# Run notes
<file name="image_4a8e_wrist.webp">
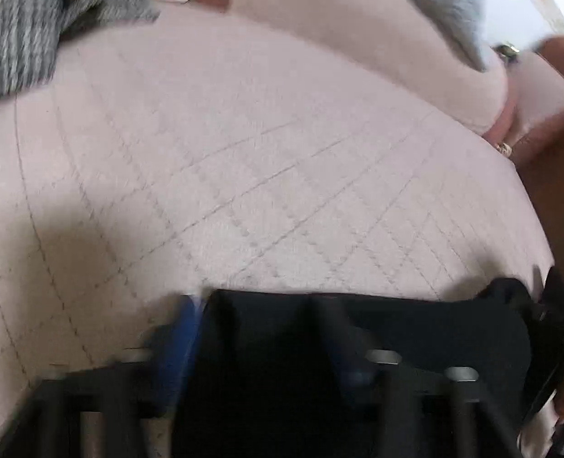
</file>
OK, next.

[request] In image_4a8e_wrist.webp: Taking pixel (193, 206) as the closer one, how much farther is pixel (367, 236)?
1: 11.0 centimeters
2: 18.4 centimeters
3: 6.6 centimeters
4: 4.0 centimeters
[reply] 4
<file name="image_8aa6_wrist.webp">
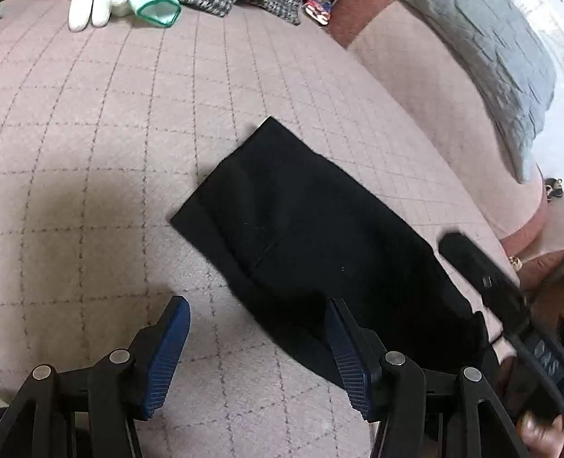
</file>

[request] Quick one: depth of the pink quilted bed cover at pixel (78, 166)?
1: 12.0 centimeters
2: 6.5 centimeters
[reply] 1
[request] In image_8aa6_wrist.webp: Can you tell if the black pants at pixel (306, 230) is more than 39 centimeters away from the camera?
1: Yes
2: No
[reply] 2
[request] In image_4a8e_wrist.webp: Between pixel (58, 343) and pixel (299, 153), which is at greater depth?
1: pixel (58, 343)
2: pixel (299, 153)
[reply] 2
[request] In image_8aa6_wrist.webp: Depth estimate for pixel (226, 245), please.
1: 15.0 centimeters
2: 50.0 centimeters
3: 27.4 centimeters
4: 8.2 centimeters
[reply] 1
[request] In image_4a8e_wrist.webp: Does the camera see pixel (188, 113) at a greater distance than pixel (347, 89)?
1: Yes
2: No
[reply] 2
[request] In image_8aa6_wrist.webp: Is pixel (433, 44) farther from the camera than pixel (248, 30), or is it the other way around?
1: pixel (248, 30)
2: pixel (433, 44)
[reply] 2
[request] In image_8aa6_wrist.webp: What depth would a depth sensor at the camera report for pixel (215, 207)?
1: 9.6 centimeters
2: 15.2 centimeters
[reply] 2
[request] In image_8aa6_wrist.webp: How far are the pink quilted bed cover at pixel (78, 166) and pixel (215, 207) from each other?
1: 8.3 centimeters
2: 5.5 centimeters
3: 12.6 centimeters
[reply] 1
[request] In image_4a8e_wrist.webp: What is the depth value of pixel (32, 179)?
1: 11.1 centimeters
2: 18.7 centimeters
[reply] 1
